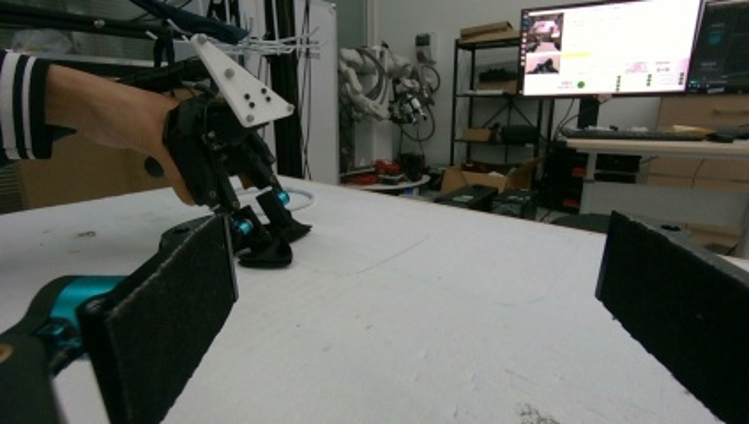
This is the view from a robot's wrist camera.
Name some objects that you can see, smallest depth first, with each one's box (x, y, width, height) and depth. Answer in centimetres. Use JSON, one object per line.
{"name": "white desk", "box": [0, 178, 714, 246], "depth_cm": 26.1}
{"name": "computer monitor", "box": [518, 0, 183, 97], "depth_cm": 144.4}
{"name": "black keyboard", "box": [560, 127, 145, 14], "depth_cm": 147.8}
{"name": "white desk", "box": [567, 140, 182, 118], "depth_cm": 154.3}
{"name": "cardboard box", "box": [18, 136, 150, 72], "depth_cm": 175.0}
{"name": "wooden drawer cabinet", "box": [659, 95, 90, 34], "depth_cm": 188.0}
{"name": "cardboard box", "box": [440, 157, 104, 37], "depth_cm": 246.9}
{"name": "cardboard box", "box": [459, 21, 60, 21], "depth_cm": 270.4}
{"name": "cardboard box", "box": [477, 80, 41, 15], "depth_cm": 285.8}
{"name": "white desk", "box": [343, 175, 86, 18], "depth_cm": 304.3}
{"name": "cardboard box", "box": [463, 127, 33, 16], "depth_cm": 307.7}

